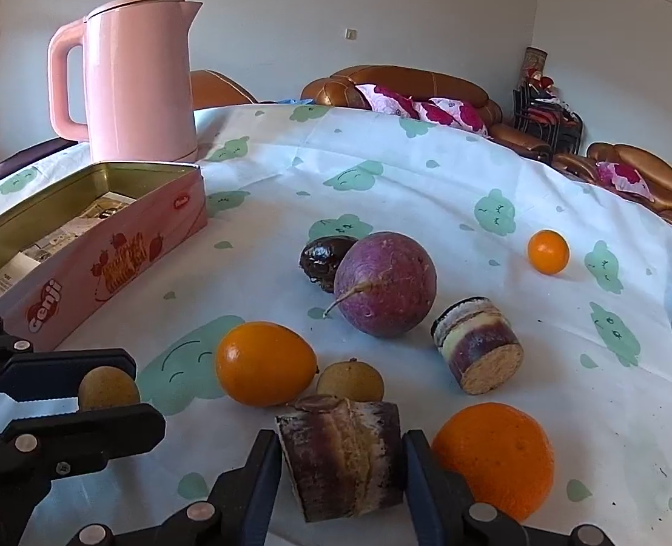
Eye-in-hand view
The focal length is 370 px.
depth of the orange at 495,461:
3.9 in
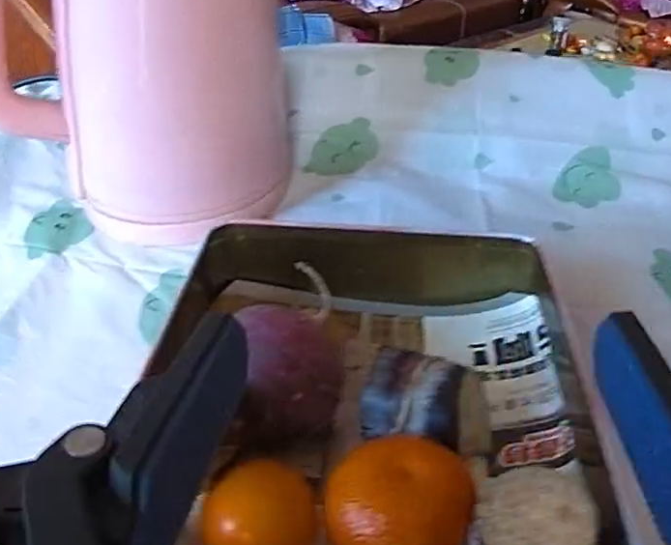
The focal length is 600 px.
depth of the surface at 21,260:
12.0 in
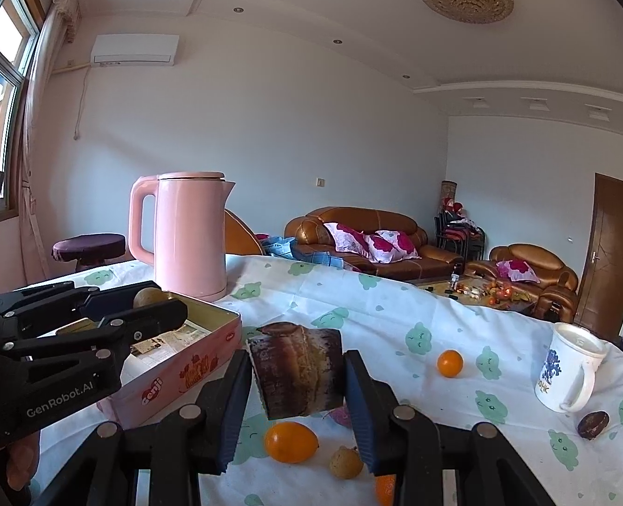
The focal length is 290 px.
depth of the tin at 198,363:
10.4 in
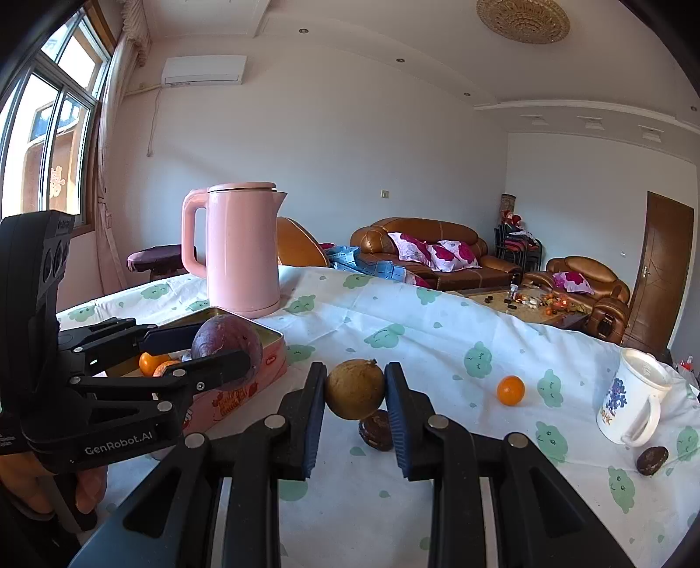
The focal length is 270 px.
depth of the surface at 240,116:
75.3 in
